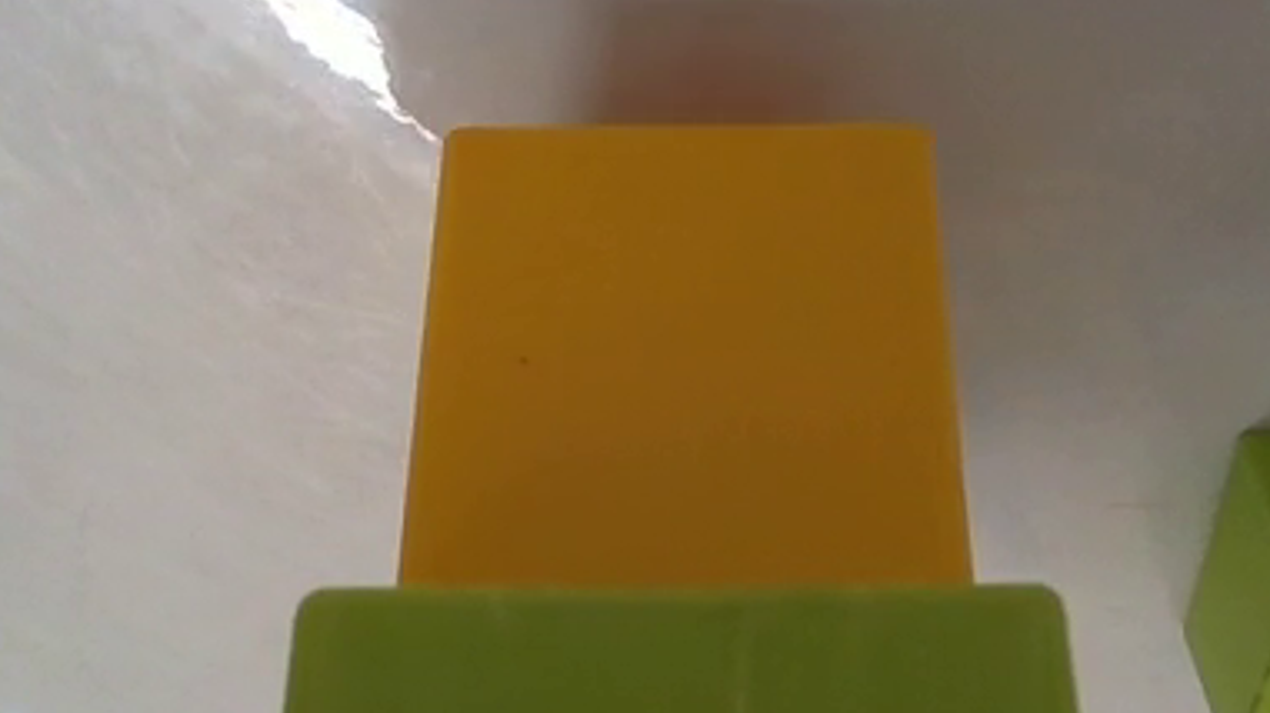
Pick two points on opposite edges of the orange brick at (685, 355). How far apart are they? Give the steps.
True size ≈ 3.3 cm
Endpoints: (422, 358), (952, 353)
Apparent size = √((952 − 422)² + (358 − 353)²) = 530 px
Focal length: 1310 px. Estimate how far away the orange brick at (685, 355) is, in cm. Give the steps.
Depth = focal length × true size / apparent size = 1310 × 3.3 / 530 = 8.2 cm
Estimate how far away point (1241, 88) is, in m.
0.10
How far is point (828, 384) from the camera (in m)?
0.08
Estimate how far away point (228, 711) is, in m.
0.16
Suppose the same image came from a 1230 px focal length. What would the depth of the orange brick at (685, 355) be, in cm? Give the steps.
Depth = focal length × true size / apparent size = 1230 × 3.3 / 530 = 7.7 cm
